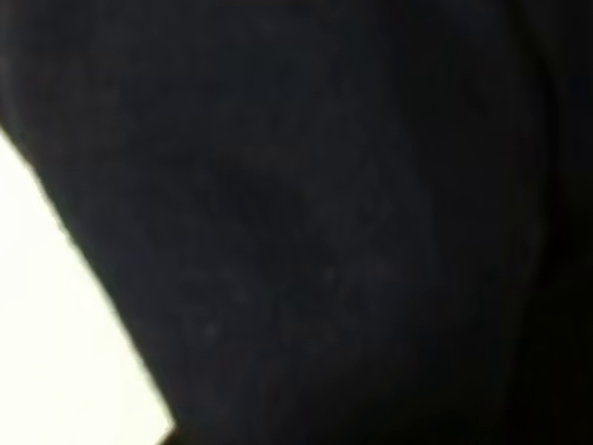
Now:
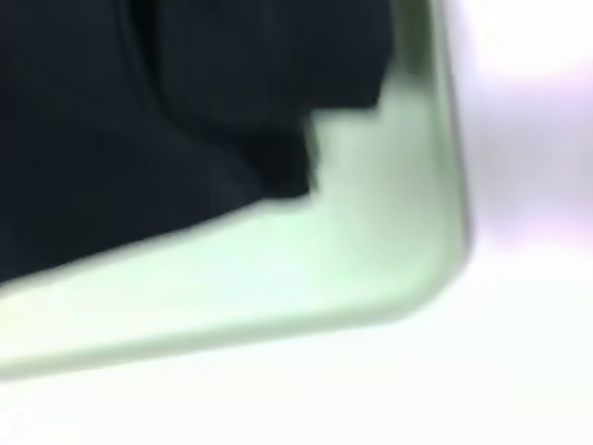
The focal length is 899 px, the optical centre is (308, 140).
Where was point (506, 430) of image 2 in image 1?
out of view
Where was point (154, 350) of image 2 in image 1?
out of view
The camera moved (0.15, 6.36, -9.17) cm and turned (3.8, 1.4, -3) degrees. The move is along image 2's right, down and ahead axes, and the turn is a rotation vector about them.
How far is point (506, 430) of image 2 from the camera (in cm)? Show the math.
Match in image 1: out of view, so can't triangulate
Depth by eye ~ 36.1 cm
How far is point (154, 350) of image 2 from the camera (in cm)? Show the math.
Match in image 1: out of view, so can't triangulate
Depth by eye ~ 34.9 cm
